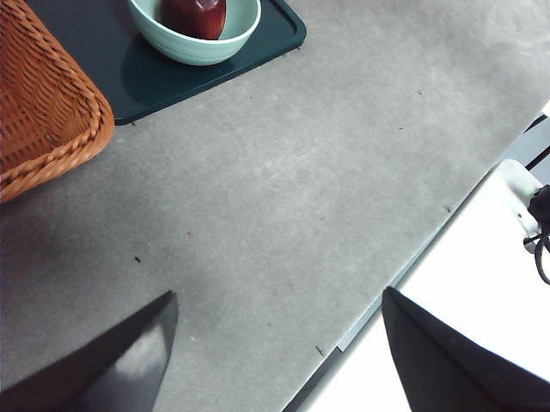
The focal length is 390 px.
Could you say whether the apple or the wicker basket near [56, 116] is closer to the end effector tips?
[A] the apple
[B] the wicker basket

B

How far must the fingertips go to be at the bowl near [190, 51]?
[A] 63.0cm
[B] 28.7cm
[C] 13.1cm
[D] 5.9cm

B

